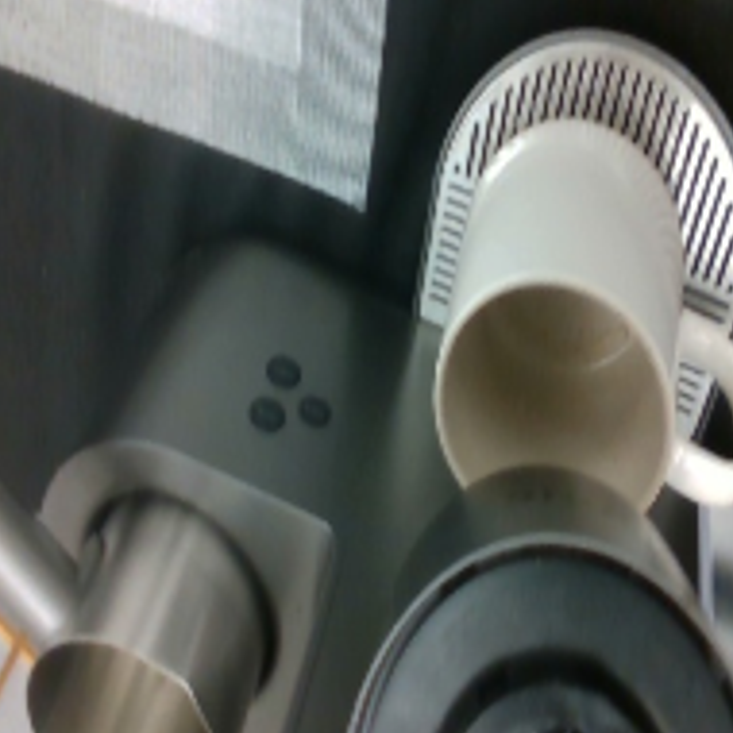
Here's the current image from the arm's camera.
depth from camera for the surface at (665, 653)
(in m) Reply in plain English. 0.22 meters or so.
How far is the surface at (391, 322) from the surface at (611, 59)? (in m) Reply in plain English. That's roughly 0.14 meters.
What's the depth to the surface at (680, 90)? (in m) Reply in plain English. 0.40 meters or so.
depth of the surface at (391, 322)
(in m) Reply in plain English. 0.48 meters from the camera.
